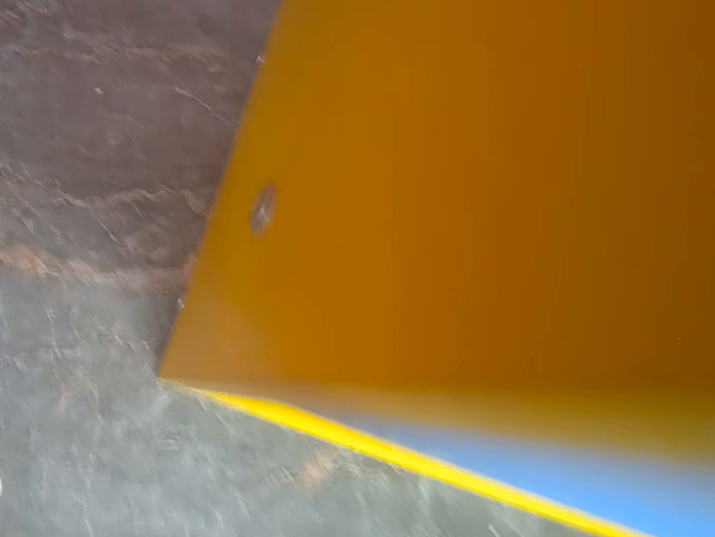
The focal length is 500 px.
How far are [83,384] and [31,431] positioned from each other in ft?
0.091

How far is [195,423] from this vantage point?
0.220 meters

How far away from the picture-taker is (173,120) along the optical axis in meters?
0.241

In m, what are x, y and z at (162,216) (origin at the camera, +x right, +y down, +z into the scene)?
(-0.095, -0.024, 0.230)

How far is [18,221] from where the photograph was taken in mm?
199

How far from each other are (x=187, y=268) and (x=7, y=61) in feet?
0.408

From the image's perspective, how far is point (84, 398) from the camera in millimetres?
199

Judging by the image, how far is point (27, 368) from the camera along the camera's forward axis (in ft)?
0.624

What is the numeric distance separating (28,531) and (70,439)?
0.038 m

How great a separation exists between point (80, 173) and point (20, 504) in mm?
140

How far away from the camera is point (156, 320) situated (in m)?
0.220

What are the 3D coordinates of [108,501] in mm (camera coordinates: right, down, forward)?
(-109, 96, 196)

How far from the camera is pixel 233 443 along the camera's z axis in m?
0.227

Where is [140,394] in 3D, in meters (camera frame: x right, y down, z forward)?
(-0.099, 0.054, 0.211)

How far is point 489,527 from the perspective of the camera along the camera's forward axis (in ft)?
0.927

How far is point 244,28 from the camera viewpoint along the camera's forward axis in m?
0.269
